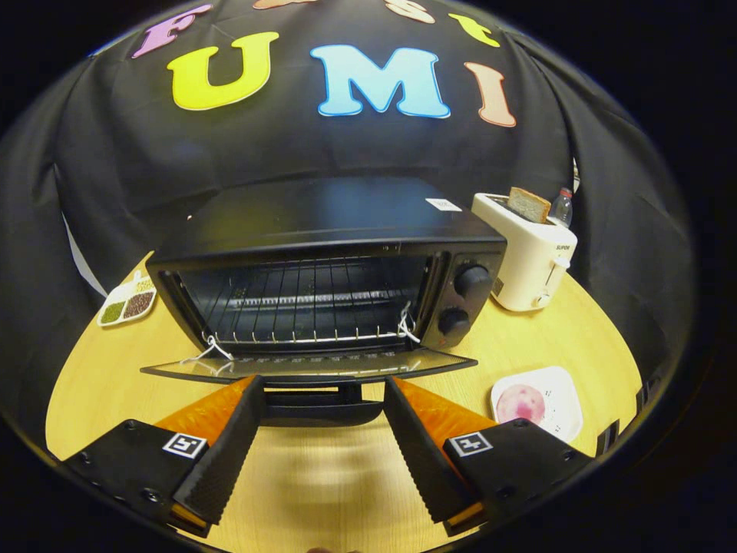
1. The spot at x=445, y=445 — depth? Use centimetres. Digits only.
6.6
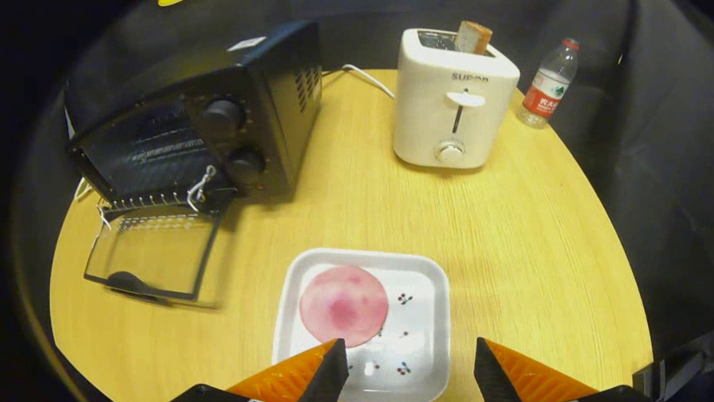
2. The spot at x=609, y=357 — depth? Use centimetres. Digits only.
12.4
